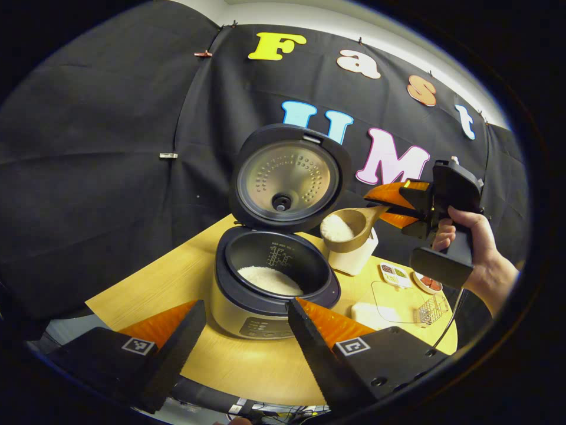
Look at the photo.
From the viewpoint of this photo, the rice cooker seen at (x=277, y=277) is 42.3 centimeters away.
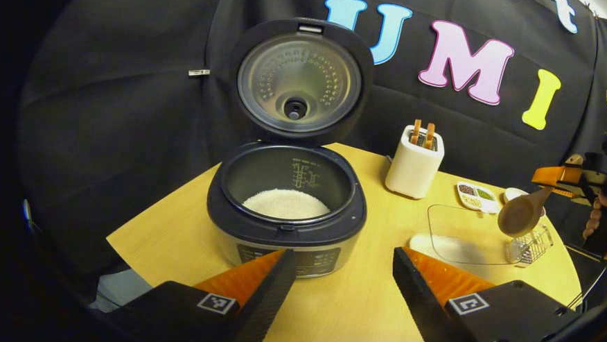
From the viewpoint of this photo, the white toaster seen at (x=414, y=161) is 51.1 centimeters away.
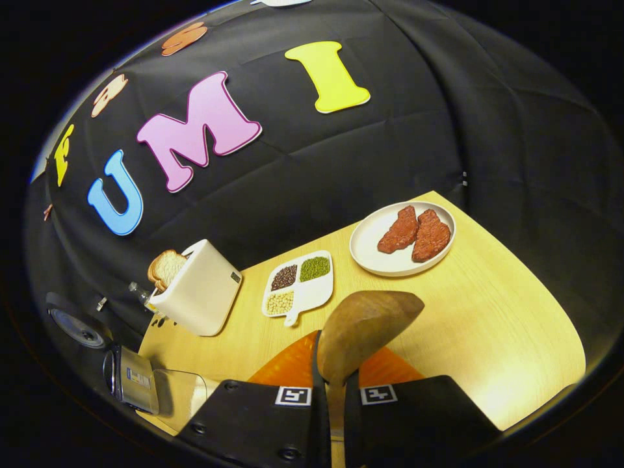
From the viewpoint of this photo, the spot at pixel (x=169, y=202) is 55.2 centimeters away.
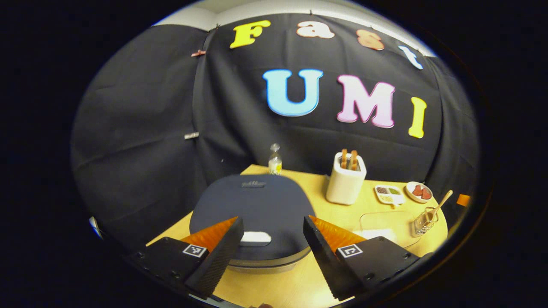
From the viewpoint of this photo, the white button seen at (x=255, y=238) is 16.3 centimeters away.
